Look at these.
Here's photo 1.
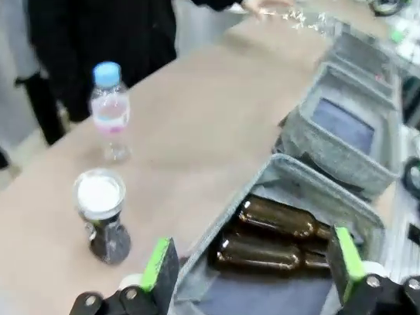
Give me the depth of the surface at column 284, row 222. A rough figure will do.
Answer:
Roughly 36 cm.
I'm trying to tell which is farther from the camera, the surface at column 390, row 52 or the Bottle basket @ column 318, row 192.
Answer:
The surface at column 390, row 52.
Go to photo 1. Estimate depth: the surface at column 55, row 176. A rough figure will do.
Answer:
Roughly 41 cm.
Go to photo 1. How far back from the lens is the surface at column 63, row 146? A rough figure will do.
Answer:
Roughly 46 cm.
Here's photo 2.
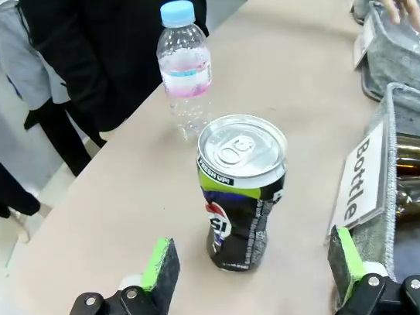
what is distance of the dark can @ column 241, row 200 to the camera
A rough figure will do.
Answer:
Roughly 17 cm.
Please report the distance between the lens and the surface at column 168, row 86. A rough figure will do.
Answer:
Roughly 29 cm.
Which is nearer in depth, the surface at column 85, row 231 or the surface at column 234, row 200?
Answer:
The surface at column 234, row 200.
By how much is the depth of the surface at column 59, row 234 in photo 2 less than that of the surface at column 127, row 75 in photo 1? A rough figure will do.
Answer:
40 cm.
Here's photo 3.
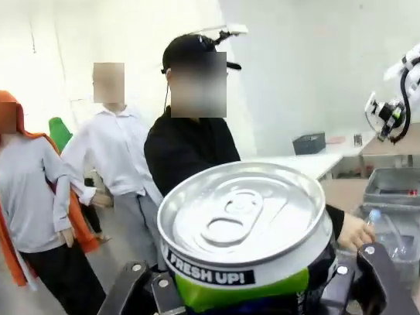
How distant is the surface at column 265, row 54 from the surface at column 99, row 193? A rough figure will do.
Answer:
Roughly 209 cm.
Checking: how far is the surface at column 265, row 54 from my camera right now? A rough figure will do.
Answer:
Roughly 264 cm.
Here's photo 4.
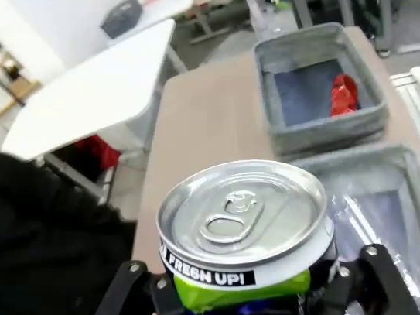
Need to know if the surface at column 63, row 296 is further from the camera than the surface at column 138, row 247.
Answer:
Nope.
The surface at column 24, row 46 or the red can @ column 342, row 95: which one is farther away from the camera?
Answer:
The surface at column 24, row 46.
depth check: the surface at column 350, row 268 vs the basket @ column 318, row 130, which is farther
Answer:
The basket @ column 318, row 130.
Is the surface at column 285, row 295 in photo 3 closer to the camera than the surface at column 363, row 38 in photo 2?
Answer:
Yep.
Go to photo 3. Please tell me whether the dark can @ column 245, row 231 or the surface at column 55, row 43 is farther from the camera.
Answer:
The surface at column 55, row 43.
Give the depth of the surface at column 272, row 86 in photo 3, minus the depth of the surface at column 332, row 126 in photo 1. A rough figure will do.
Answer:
210 cm.
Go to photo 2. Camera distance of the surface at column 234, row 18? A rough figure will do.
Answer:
Roughly 62 cm.
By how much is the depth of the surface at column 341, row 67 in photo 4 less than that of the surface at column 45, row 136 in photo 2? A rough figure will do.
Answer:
113 cm.
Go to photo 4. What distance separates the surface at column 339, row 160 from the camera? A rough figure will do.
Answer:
Roughly 39 cm.
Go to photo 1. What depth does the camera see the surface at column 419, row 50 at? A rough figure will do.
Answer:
Roughly 138 cm.
